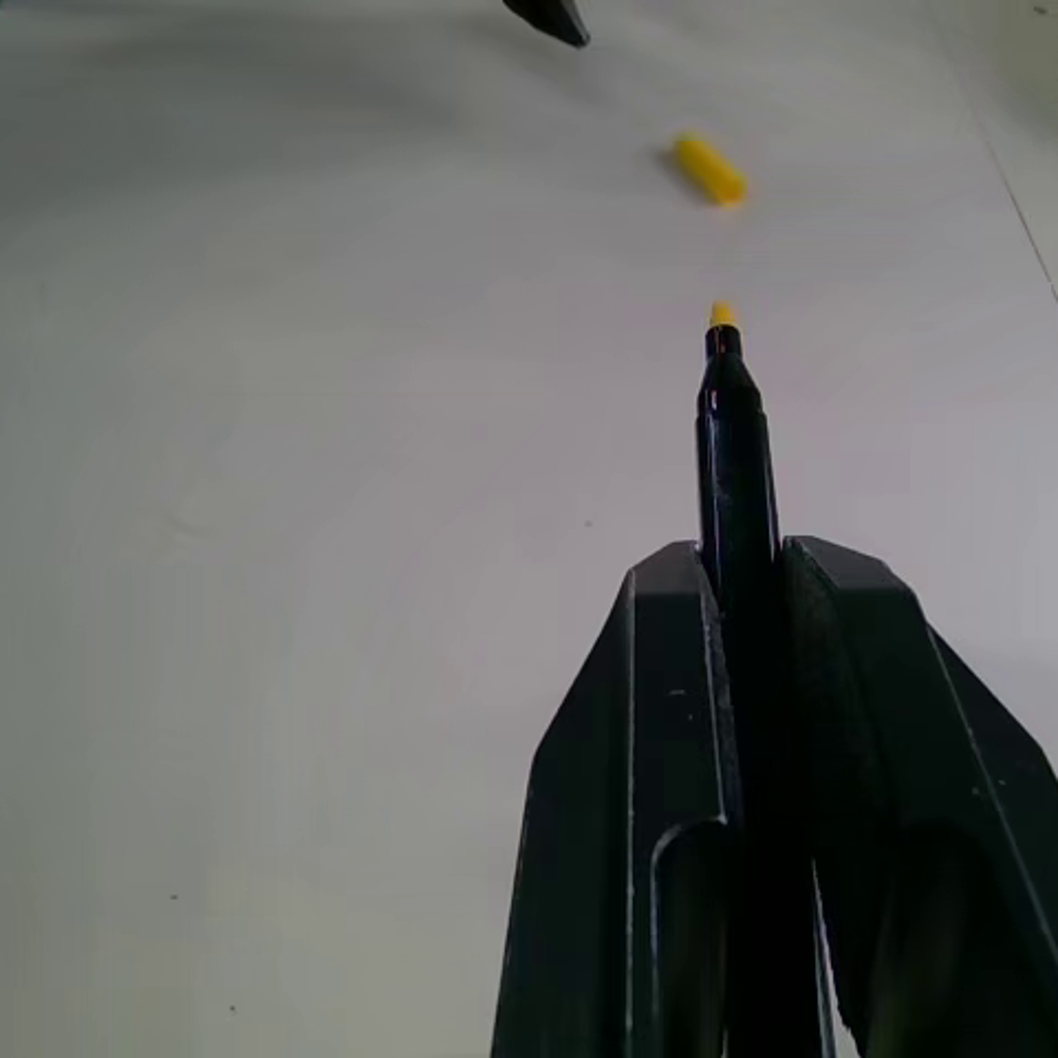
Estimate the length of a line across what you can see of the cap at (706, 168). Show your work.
True span ~ 3.8 cm
Endpoints: (677, 139), (740, 202)
Span in the image = sqrt((740 - 677)**2 + (202 - 139)**2) = 89 px
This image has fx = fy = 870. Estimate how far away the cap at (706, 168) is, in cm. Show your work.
Depth = focal length * true span / span in the image = 870 * 3.8 / 89 = 37.1 cm
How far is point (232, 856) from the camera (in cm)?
17.8
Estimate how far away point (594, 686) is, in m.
0.071
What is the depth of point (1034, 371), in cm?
33.6
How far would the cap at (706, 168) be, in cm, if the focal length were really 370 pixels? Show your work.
Depth = focal length * true span / span in the image = 370 * 3.8 / 89 = 15.8 cm
